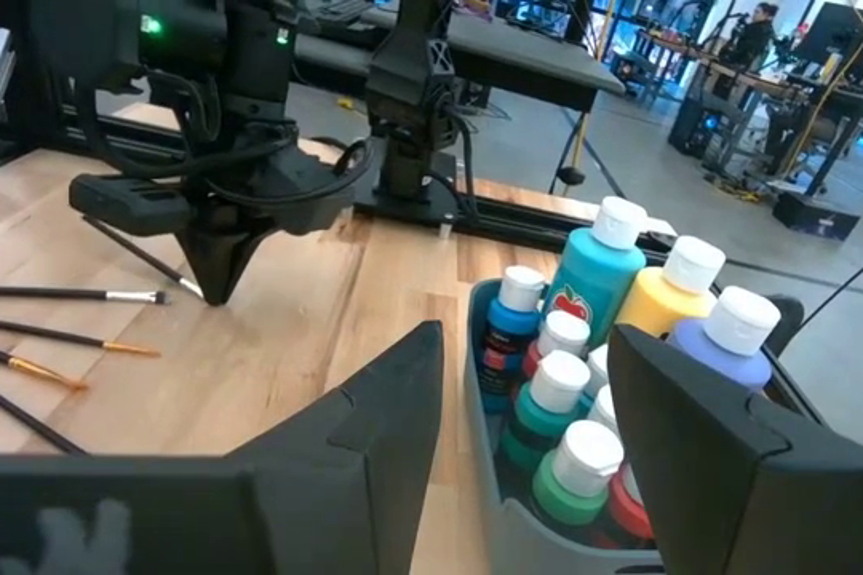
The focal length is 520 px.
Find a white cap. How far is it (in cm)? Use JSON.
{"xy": [743, 318], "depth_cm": 23.5}
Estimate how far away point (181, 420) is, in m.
0.301
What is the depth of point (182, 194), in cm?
31.6
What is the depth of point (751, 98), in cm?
423.0
